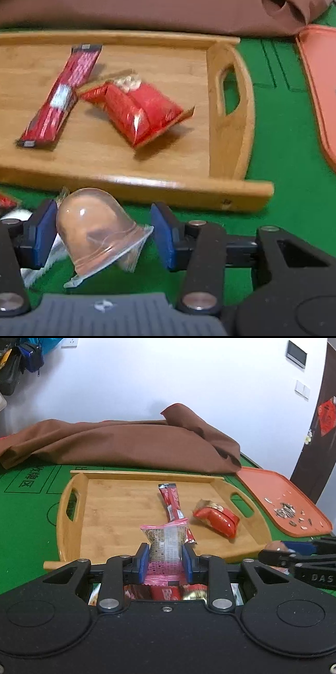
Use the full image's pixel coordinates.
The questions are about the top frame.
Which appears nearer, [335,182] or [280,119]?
[335,182]

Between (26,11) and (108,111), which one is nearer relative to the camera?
(108,111)

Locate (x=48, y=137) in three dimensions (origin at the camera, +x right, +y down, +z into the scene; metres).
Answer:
(-0.097, -0.025, 0.258)

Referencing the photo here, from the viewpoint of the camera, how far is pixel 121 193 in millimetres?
226

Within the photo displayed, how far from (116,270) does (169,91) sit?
195 millimetres

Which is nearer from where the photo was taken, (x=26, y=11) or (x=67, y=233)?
(x=67, y=233)

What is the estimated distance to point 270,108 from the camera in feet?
1.092

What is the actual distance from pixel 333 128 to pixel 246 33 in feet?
0.725

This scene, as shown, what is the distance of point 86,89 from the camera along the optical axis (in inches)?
10.83

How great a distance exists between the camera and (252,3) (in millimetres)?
457

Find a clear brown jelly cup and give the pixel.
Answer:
[97, 227]

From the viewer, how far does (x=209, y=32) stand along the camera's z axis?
17.94 inches

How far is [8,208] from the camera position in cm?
20.6

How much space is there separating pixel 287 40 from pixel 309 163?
27.5 centimetres

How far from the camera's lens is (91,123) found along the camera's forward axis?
0.944 ft

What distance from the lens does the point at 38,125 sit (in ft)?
0.868

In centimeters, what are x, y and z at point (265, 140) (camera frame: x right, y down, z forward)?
(9.0, -2.3, 29.6)

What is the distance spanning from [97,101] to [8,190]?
105 mm
